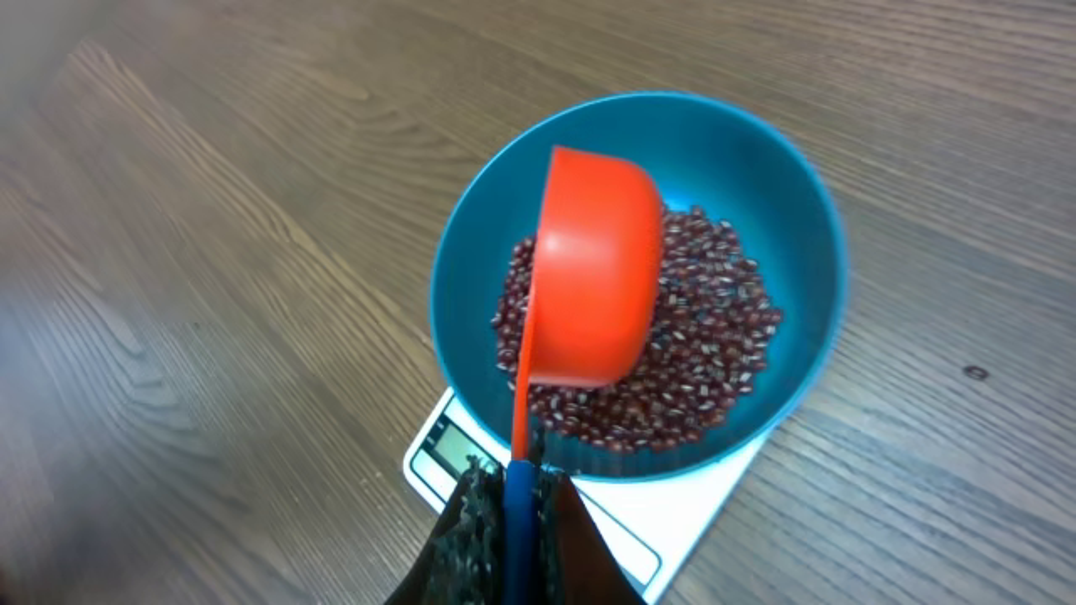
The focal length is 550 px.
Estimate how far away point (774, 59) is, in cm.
34.8
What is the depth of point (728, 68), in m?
0.356
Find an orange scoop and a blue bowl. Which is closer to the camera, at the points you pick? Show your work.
Orange scoop: pixel (592, 299), depth ~ 12.4 cm
Blue bowl: pixel (723, 162), depth ~ 25.0 cm
Compare the depths: 12.4 < 25.0
Closer: orange scoop
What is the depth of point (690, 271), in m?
0.269
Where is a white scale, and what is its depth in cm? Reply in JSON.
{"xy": [651, 543], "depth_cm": 25.6}
